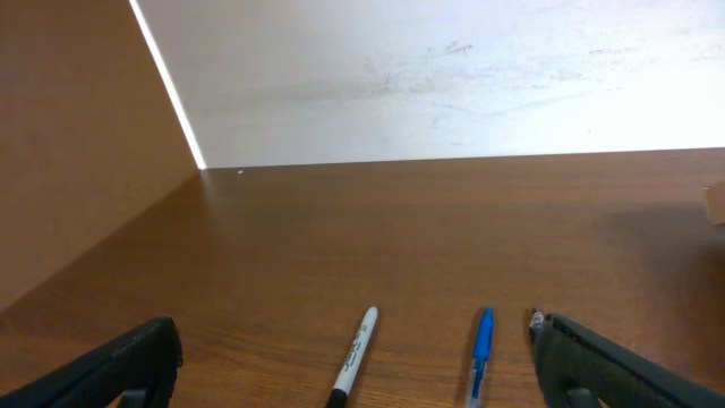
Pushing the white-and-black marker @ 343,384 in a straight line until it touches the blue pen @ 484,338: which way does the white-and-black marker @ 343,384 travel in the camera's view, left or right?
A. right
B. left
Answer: A
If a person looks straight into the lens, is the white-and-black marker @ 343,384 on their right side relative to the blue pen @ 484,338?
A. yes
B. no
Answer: A
